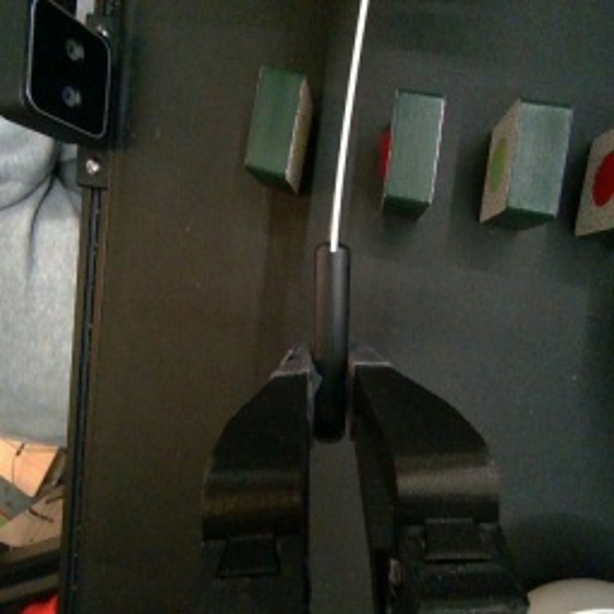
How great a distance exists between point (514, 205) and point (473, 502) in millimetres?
126

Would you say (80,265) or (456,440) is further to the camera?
(80,265)

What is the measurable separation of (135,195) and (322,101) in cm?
12.2

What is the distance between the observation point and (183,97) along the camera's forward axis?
227mm

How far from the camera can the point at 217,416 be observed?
227mm

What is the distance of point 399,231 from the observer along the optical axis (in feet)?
0.69

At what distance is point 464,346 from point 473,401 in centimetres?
2.3

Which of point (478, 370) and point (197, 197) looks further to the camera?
point (197, 197)

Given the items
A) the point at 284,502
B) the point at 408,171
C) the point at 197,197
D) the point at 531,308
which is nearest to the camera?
the point at 284,502

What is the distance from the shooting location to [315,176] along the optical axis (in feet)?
0.71

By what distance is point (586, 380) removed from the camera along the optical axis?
0.647ft

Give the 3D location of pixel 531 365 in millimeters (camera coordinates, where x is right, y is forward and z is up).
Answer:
(120, 201, -20)

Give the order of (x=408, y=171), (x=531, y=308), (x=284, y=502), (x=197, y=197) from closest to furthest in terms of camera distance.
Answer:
1. (x=284, y=502)
2. (x=408, y=171)
3. (x=531, y=308)
4. (x=197, y=197)

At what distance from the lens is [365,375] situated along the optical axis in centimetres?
10.5

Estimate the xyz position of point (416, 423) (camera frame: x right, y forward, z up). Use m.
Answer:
(0.024, 0.082, -0.018)

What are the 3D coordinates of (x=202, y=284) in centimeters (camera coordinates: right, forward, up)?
(-6.3, 22.7, 1.4)

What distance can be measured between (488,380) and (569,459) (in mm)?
52

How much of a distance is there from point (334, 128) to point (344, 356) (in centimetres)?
13.0

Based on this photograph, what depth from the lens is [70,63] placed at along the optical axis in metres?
0.20

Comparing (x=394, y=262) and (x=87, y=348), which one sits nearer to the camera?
(x=394, y=262)

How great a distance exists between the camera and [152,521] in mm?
235

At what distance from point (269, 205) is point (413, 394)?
14.9cm

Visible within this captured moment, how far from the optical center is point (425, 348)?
0.21 meters
